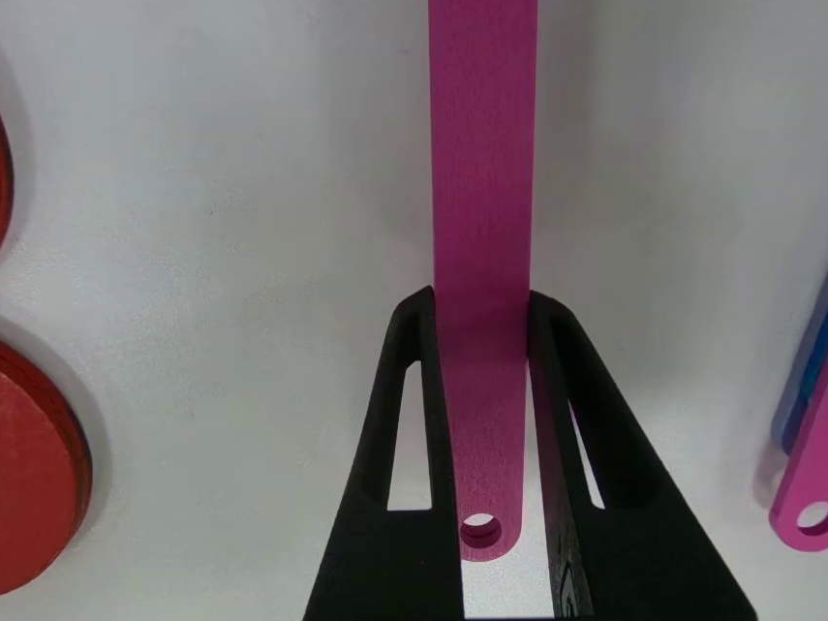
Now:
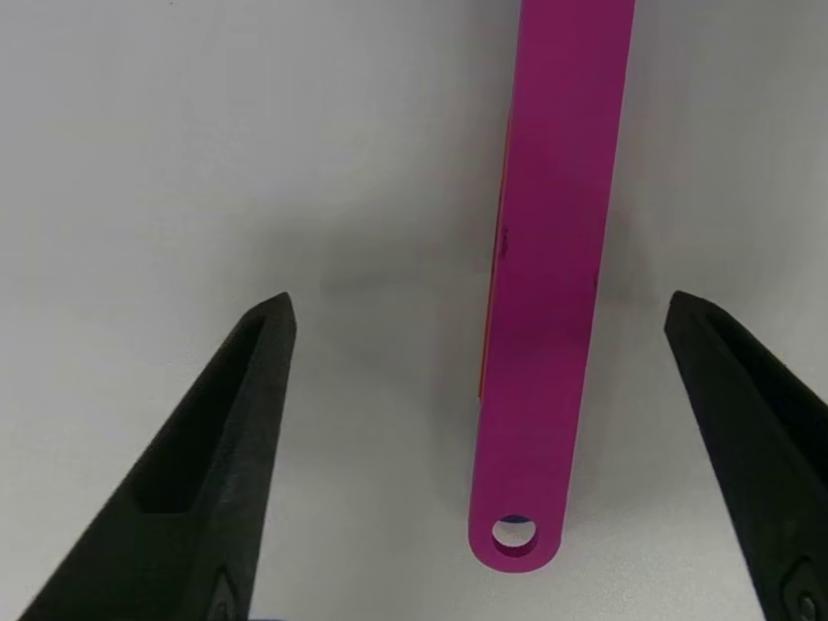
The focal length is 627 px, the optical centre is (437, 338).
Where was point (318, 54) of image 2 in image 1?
out of view
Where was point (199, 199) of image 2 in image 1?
out of view
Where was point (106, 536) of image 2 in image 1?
on the gripper
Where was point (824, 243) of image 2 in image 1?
out of view
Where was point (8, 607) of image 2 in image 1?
out of view
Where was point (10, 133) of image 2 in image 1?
out of view
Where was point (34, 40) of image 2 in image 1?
out of view
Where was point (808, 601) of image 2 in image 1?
on the gripper
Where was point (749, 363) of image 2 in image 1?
on the gripper
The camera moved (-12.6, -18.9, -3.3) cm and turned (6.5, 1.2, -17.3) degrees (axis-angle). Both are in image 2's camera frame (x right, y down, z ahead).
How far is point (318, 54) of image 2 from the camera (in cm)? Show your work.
Match in image 1: out of view, so can't triangulate
Estimated depth ≈ 12.9 cm
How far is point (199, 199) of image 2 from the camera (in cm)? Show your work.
Match in image 1: out of view, so can't triangulate
Estimated depth ≈ 13.5 cm
